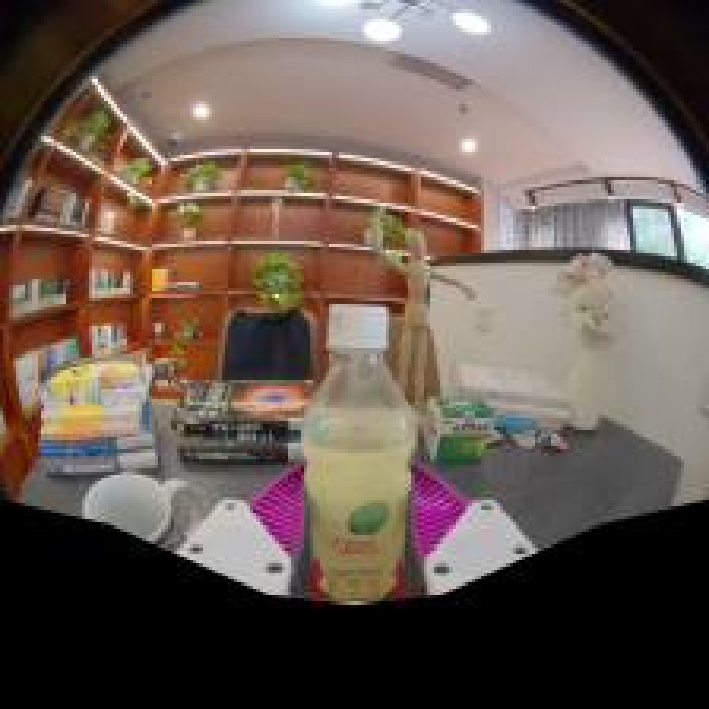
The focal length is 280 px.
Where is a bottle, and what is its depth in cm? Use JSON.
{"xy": [359, 435], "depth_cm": 9.6}
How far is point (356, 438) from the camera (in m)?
0.096
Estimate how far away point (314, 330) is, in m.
0.999
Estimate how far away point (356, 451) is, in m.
0.096
